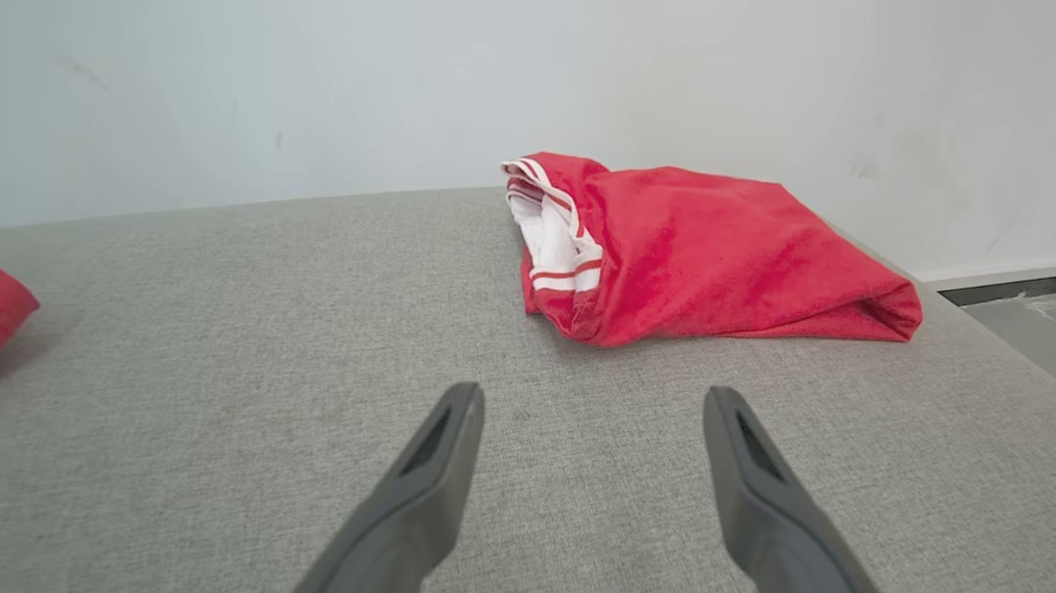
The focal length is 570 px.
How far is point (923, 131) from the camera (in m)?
0.77
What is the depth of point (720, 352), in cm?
27.4
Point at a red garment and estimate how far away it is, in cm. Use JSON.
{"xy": [670, 250], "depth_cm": 29.7}
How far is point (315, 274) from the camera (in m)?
0.31
